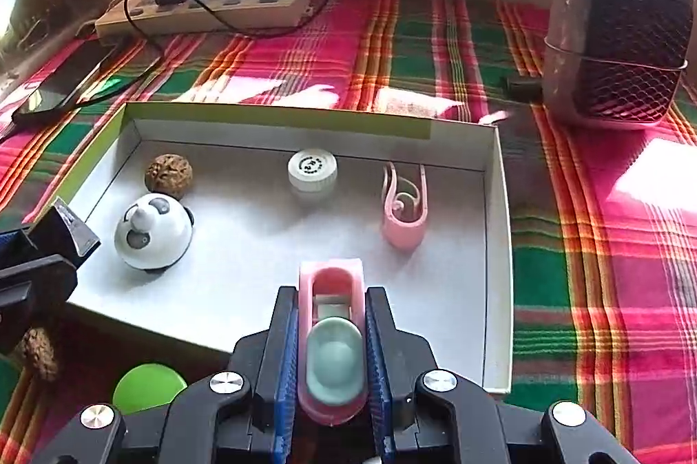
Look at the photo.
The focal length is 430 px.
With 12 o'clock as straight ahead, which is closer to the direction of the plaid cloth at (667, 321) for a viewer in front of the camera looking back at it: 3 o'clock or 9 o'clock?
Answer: 9 o'clock
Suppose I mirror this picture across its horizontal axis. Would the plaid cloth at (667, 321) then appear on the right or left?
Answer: right
